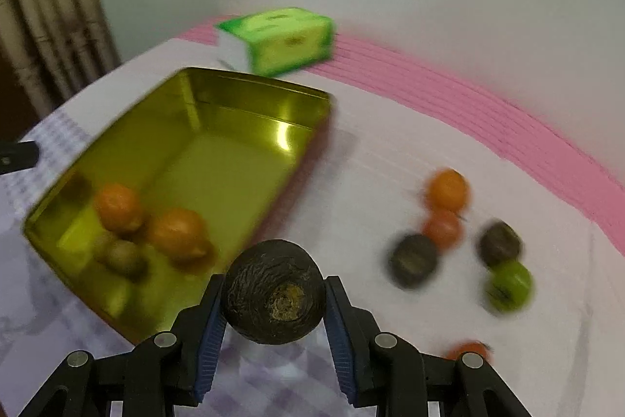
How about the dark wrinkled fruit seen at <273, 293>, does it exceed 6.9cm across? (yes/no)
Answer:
No.
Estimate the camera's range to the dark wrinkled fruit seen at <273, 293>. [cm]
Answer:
Depth: 10.1cm.
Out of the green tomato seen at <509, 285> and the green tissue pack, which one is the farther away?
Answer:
the green tissue pack
